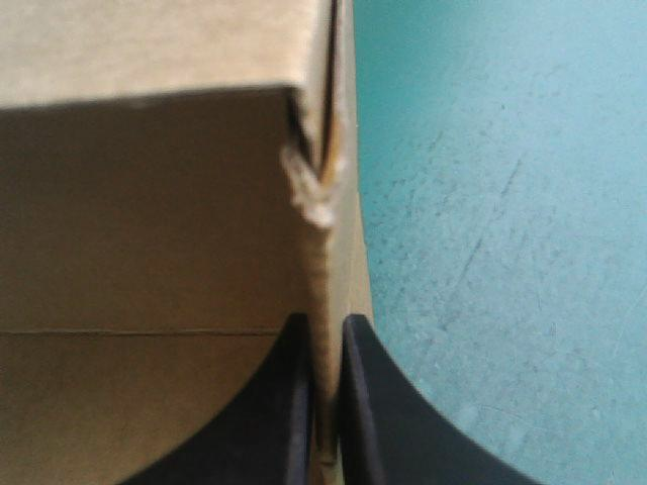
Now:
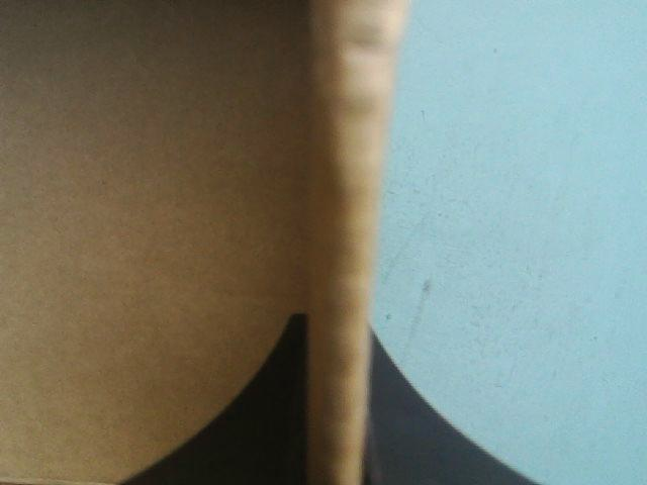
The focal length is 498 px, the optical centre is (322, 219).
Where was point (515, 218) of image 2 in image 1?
out of view
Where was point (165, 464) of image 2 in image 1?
on the gripper
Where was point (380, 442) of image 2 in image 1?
on the gripper
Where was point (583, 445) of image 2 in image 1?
out of view
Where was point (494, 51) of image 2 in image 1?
out of view
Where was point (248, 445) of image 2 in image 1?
on the gripper
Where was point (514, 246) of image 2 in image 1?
out of view
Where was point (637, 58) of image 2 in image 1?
out of view
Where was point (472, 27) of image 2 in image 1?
out of view
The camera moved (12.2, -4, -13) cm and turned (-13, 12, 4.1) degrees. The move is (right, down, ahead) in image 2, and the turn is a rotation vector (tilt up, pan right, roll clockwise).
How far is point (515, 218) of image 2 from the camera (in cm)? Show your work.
Match in image 1: out of view, so can't triangulate
Estimated depth: about 40.0 cm
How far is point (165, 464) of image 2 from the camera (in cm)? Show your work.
Match in image 1: it moves with the camera, so can't triangulate
Estimated depth: about 6.2 cm
